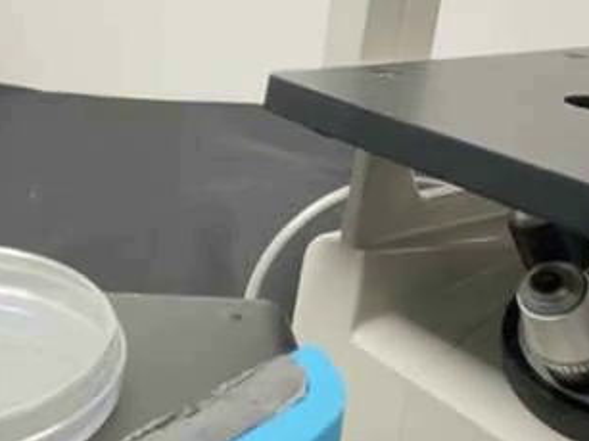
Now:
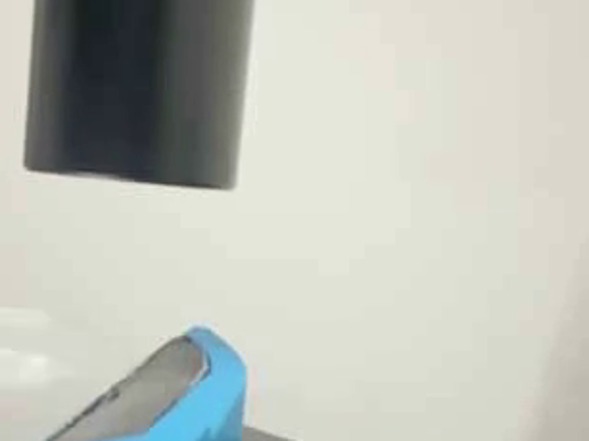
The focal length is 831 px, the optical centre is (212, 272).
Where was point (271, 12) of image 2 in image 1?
out of view
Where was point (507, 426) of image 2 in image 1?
out of view
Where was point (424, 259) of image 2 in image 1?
out of view
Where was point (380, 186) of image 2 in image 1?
out of view
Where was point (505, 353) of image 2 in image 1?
out of view
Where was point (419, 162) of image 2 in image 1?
out of view
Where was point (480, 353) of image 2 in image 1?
out of view
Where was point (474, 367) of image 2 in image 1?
out of view
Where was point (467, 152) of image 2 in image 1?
out of view
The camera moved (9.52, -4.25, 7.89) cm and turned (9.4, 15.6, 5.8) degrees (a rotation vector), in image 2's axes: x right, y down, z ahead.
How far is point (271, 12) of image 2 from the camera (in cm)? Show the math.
In image 1: out of view, so can't triangulate
Depth by eye: about 37.5 cm
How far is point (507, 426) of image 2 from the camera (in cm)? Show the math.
In image 1: out of view, so can't triangulate
Depth by eye: about 32.3 cm
